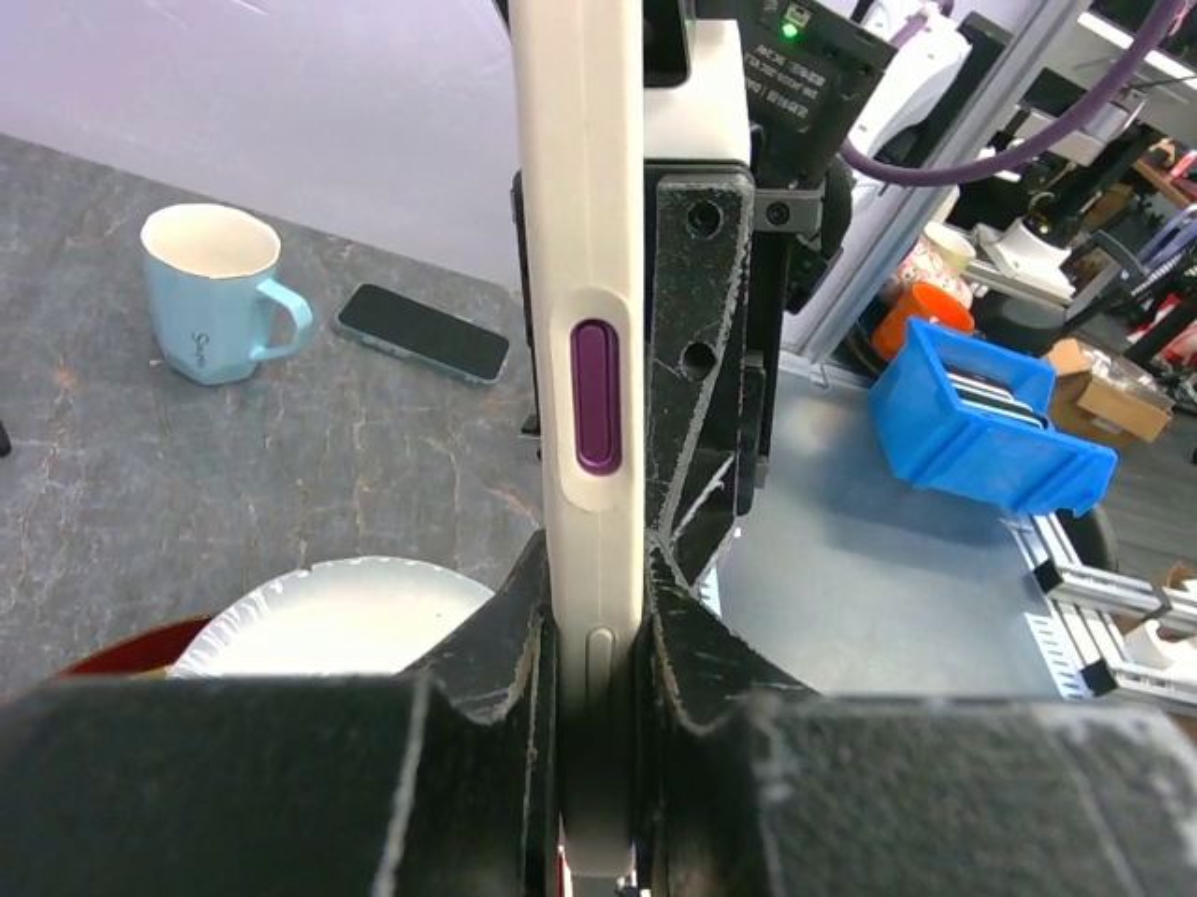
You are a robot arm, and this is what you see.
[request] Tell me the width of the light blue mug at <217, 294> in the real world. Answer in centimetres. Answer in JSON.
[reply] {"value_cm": 9.5}
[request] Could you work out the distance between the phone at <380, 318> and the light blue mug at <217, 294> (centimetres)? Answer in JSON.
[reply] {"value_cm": 18.3}
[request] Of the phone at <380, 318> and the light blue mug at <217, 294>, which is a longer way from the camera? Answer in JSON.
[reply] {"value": "phone"}
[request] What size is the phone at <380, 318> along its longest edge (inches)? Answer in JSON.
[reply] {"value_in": 5.8}
